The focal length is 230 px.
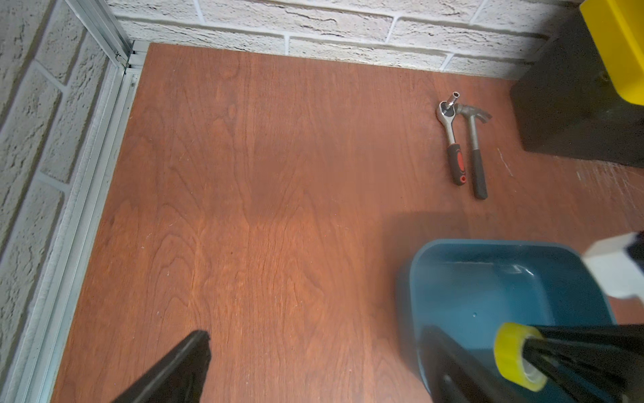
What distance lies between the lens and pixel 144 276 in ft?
0.93

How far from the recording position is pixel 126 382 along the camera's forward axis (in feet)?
0.82

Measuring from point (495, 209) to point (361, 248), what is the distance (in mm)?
235

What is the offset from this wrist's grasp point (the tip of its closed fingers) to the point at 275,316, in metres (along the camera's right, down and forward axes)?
(-0.054, 0.080, 0.190)

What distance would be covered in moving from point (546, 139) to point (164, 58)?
653 mm

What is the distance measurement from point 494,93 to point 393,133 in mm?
239

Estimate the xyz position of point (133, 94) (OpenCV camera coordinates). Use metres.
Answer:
(-0.299, -0.169, 0.367)

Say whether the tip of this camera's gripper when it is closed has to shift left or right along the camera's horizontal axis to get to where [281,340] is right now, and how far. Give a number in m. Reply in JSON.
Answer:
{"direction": "left", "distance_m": 0.045}

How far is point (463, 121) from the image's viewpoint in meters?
0.41

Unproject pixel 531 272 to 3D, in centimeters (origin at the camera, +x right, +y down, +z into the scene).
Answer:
(31.4, 9.1, 33.1)

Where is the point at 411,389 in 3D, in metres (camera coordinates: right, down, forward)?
(0.115, 0.210, 0.276)

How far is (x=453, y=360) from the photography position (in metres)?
0.08

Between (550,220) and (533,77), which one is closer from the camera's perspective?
(550,220)

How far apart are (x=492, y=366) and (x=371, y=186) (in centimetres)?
26.9

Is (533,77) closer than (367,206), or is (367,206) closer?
(367,206)

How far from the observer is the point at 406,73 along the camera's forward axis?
0.44 metres

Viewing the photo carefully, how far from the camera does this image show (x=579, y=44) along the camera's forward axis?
32.0 centimetres

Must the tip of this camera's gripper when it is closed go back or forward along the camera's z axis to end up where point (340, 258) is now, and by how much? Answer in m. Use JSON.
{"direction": "forward", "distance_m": 0.220}

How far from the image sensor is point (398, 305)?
0.957 ft

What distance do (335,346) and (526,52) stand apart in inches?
23.73

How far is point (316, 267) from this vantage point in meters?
0.31

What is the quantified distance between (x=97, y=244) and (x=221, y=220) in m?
0.15

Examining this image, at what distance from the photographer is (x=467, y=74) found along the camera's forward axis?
47.8 cm

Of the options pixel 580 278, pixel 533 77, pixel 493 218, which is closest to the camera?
pixel 580 278

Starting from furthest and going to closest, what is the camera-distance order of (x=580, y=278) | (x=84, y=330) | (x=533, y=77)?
(x=533, y=77) > (x=580, y=278) > (x=84, y=330)

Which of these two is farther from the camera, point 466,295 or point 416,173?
point 416,173

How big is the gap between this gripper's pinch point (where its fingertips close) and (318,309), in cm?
21.1
